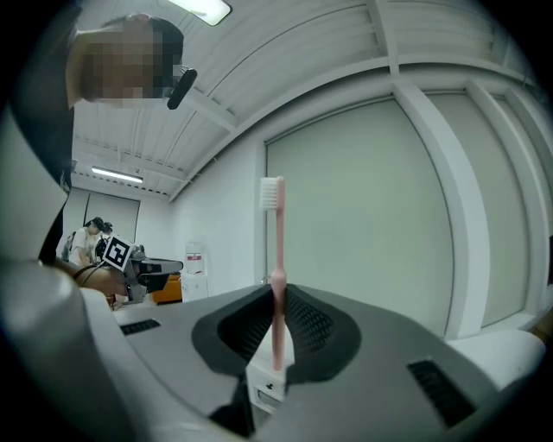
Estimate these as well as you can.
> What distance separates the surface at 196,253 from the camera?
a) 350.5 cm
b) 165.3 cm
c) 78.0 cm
b)
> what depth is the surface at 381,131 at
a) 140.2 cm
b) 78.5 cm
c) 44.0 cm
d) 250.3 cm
b)
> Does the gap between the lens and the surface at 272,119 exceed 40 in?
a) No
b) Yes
b)
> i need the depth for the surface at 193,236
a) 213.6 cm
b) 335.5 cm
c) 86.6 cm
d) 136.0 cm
a)
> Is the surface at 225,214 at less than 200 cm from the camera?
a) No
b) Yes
b)
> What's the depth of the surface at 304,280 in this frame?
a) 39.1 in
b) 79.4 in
a)
